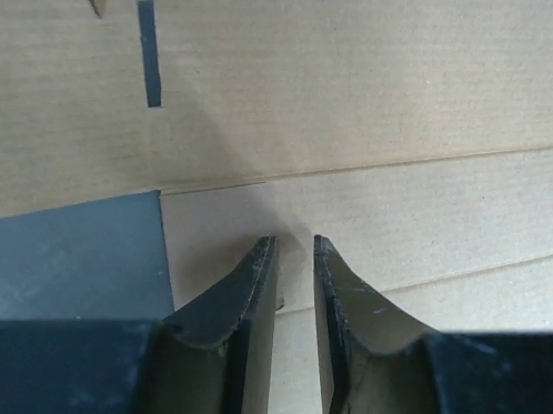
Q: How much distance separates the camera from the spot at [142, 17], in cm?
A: 12.9
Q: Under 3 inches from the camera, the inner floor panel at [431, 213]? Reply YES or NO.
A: NO
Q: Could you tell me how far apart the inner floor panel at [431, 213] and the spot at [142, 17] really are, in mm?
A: 126
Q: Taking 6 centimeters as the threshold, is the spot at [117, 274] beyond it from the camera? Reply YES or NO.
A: YES
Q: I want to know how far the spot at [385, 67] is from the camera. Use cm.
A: 15.3
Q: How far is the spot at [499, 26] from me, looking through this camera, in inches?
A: 6.4
